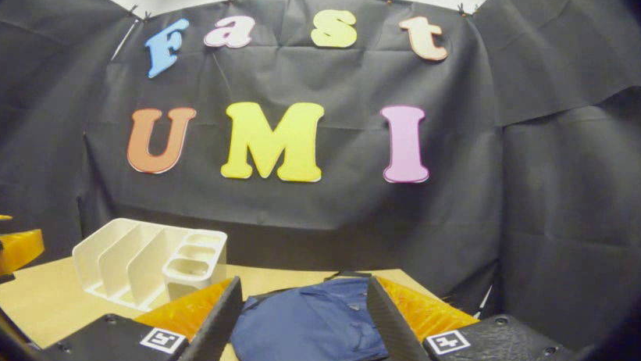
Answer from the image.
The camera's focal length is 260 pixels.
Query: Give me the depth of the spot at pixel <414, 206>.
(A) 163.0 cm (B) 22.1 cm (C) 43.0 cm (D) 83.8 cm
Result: (D)
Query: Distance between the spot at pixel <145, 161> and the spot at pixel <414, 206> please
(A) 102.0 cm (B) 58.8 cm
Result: (A)
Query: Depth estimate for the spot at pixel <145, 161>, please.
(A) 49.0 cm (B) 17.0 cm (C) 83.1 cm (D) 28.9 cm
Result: (C)
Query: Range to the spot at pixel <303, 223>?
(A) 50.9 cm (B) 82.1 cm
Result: (B)
